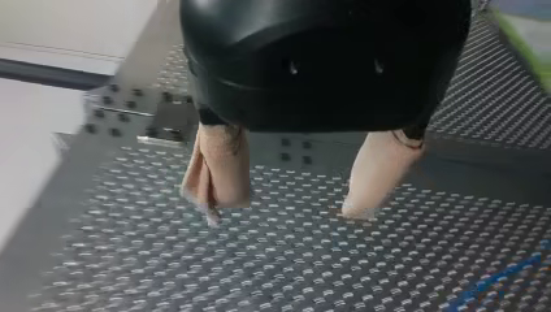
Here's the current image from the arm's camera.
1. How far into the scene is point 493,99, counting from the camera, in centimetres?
72.4 cm
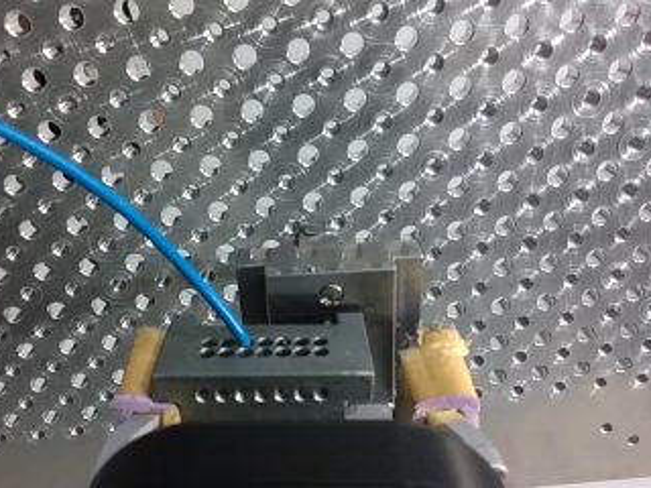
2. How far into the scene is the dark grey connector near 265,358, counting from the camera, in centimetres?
11.1 cm
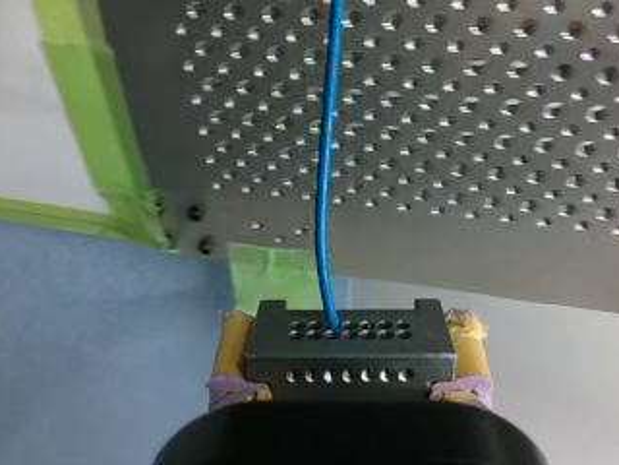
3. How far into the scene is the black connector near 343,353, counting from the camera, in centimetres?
10.7 cm
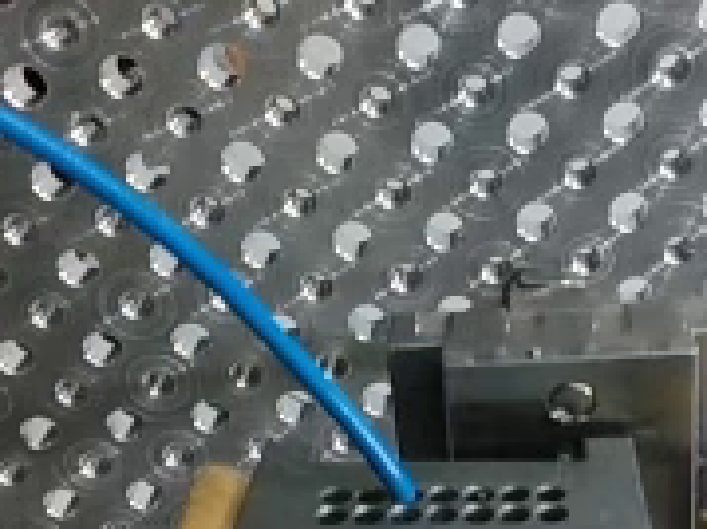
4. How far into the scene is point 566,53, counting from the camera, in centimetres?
23.5 cm
